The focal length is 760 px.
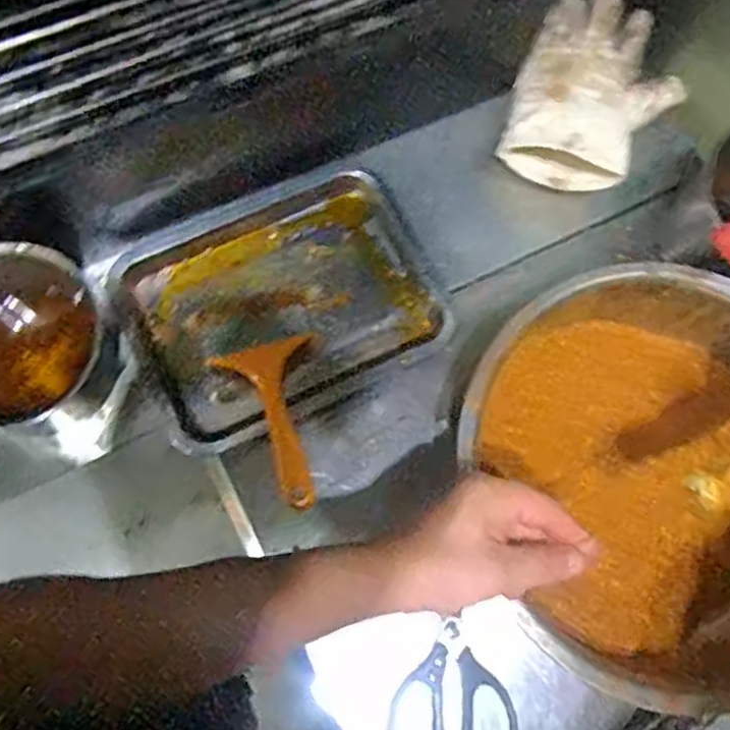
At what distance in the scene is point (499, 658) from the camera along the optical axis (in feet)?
2.003

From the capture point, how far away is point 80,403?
63.4cm

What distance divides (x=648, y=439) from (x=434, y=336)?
201mm

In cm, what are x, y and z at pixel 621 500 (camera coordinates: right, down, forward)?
(21.6, 11.4, 64.4)

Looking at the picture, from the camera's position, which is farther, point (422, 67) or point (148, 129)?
point (422, 67)

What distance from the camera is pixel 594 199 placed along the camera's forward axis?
72.6cm

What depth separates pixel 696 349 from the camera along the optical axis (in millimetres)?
659

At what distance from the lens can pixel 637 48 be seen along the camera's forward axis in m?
0.739

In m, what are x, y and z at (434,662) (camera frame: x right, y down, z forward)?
(0.054, 0.234, 0.602)

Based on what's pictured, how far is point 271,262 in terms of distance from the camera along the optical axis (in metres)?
0.672

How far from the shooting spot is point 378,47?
667 millimetres

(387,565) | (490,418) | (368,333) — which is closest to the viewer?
(387,565)

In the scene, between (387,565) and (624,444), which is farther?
(624,444)

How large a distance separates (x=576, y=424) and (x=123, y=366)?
0.387m

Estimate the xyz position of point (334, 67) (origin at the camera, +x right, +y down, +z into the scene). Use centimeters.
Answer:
(-2.7, -26.2, 66.0)

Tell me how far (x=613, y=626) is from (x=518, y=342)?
0.774 feet

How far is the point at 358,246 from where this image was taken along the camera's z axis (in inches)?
26.78

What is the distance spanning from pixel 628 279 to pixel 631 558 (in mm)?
231

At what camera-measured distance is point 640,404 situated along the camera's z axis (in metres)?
0.653

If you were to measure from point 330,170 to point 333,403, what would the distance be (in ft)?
0.717

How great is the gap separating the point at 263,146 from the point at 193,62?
0.095m

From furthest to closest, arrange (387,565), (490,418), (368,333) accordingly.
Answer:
1. (368,333)
2. (490,418)
3. (387,565)

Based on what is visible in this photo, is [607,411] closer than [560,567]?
No
